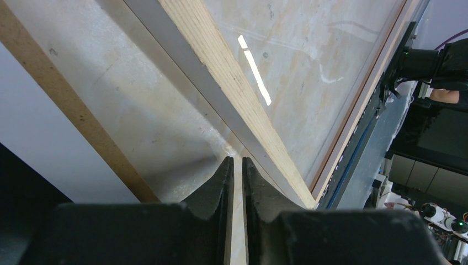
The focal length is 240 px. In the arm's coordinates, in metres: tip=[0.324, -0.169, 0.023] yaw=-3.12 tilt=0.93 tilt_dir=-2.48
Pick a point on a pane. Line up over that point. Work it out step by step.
Pane: pixel (310, 38)
Going straight down, the gripper lands at: (238, 163)
Error right in the picture: about 0.101 m
Error up in the picture: about 0.073 m
Picture right, in the arm's axes = (cos(yaw), sin(yaw)) = (cos(-3.12), sin(-3.12)) = (-1.000, -0.022)
Picture up, in the arm's axes = (-sin(yaw), cos(yaw)) = (0.022, -1.000)
Move = error right * picture right + error up * picture up = 0.101 * (-1.000, -0.022) + 0.073 * (0.022, -1.000) = (-0.099, -0.075) m
New position = tip + move = (0.324, -0.169) + (-0.099, -0.075) = (0.225, -0.244) m
Length of the move = sqrt((-0.099)^2 + (-0.075)^2) = 0.124 m
Lined up to begin with (within 0.02 m)? 0.124 >= 0.02, so no
